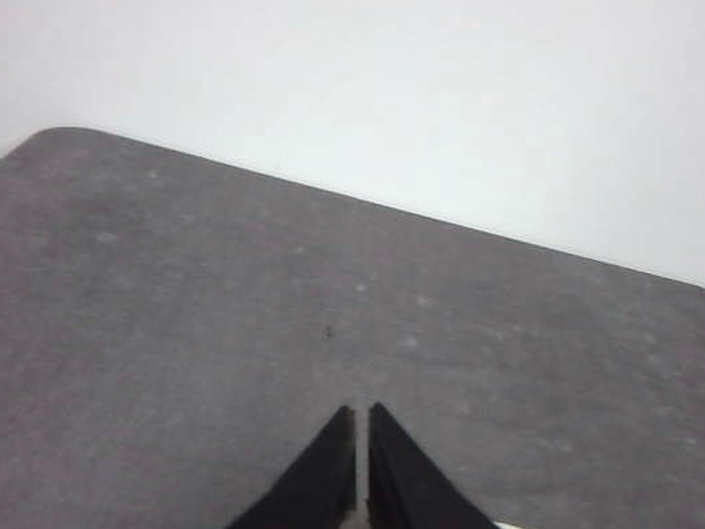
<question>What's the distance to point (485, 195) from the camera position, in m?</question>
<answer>0.761 m</answer>
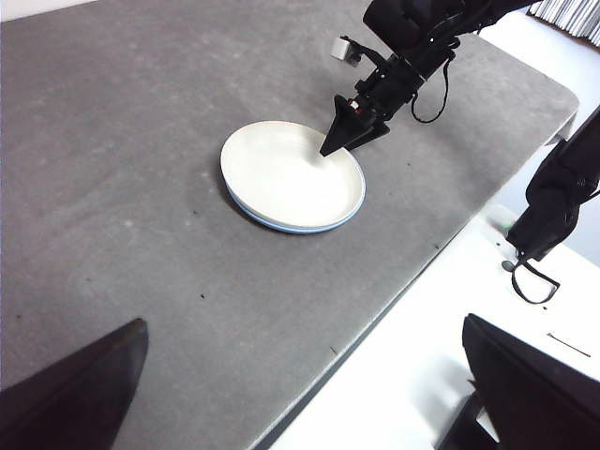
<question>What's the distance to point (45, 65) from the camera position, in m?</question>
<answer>0.674 m</answer>
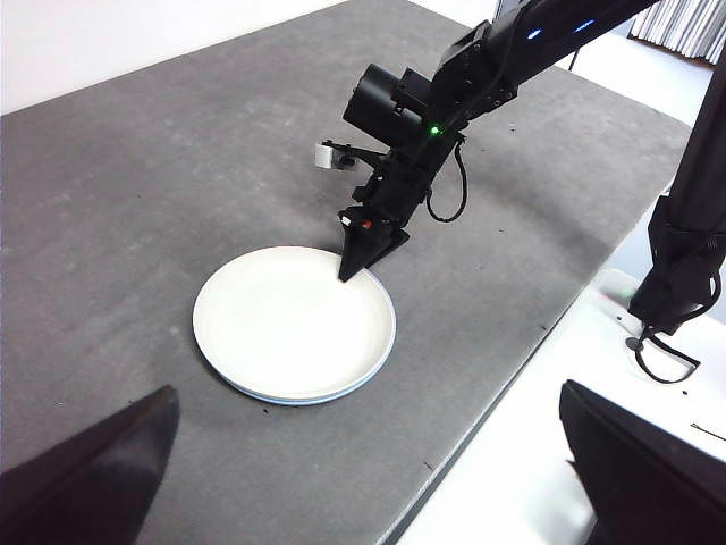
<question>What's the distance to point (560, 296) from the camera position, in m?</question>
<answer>0.625 m</answer>
